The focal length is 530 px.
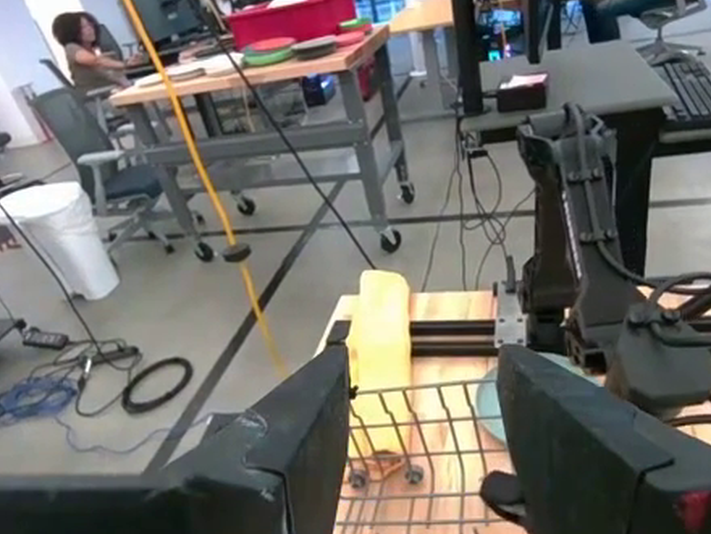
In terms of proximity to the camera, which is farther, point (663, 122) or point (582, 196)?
point (663, 122)

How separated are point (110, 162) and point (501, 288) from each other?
10.402ft

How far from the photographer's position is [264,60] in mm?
2580

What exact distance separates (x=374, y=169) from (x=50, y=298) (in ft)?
7.213

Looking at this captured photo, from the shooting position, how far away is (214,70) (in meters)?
2.752

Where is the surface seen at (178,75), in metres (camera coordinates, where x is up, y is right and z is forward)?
(1.000, -0.921, 2.802)

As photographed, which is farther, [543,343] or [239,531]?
[543,343]

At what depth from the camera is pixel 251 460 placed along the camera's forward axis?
6.0 centimetres

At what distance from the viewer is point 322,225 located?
3475 mm

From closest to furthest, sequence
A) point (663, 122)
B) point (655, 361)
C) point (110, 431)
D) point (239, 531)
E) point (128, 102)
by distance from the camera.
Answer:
point (239, 531) → point (655, 361) → point (663, 122) → point (110, 431) → point (128, 102)

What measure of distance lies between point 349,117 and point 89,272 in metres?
1.804

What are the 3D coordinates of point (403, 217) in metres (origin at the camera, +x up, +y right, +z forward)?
(0.302, 0.298, 3.238)

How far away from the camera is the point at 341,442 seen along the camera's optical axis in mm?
92

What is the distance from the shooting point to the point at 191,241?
371.6 centimetres

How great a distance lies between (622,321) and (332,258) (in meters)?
2.657

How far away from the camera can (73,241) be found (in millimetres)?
3017

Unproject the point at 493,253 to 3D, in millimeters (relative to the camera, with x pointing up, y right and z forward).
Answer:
(70, 717, 2686)

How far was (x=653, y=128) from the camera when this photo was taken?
1182 mm

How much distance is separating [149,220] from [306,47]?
6.017 feet

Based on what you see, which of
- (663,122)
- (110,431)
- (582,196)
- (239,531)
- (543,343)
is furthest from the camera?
(110,431)

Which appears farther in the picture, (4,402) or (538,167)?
(4,402)

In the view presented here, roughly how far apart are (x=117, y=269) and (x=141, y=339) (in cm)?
100.3

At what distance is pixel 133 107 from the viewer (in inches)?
113.83
